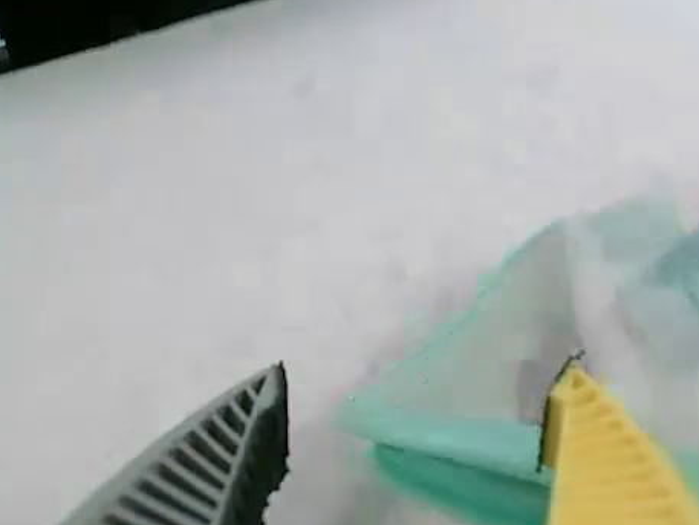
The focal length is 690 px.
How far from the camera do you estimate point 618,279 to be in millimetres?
291

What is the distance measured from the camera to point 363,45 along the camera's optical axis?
1.331ft

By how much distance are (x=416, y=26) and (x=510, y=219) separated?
15.8 cm

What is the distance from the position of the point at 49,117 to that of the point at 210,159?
0.366 feet

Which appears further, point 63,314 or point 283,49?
point 283,49

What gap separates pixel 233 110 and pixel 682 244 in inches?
9.27

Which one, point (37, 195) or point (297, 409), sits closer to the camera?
point (297, 409)

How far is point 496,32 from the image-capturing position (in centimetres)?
39.9

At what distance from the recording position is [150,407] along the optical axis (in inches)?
10.83

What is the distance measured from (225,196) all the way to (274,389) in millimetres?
235

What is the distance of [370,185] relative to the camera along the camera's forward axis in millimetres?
336

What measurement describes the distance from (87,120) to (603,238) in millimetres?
283

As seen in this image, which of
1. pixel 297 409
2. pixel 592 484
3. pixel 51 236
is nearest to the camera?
pixel 592 484

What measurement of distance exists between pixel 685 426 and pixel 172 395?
0.636 ft

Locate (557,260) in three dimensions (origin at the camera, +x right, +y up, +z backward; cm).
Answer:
(8.9, 0.1, -30.0)

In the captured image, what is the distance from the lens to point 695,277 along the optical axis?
28.8 cm

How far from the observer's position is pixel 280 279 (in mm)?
306

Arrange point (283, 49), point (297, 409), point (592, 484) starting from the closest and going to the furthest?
point (592, 484), point (297, 409), point (283, 49)

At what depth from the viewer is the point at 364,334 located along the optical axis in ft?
0.933

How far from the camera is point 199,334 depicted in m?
0.293

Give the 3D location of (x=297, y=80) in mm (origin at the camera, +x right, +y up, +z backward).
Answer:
(-30, 104, -392)

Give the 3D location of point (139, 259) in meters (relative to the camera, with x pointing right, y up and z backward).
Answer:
(-0.099, 0.001, -0.324)

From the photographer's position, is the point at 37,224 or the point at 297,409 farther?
the point at 37,224
